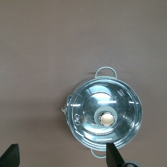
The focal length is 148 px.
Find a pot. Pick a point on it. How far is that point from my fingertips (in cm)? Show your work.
Where the fingertips would meet: at (62, 145), depth ≈ 16.4 cm
Pot: at (104, 116), depth ≈ 41.8 cm
Ahead = object depth - fingertip depth = 41.8 - 16.4 = 25.4 cm
Right of the fingertips ≈ 10.0 cm
Down from the fingertips ≈ 0.9 cm
Straight-line distance = sqrt(ahead^2 + right^2 + down^2) = sqrt(25.4^2 + 10.0^2 + 0.9^2) = 27.3 cm
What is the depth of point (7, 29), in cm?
59.9
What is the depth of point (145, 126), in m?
0.60
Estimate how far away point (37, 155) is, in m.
0.63
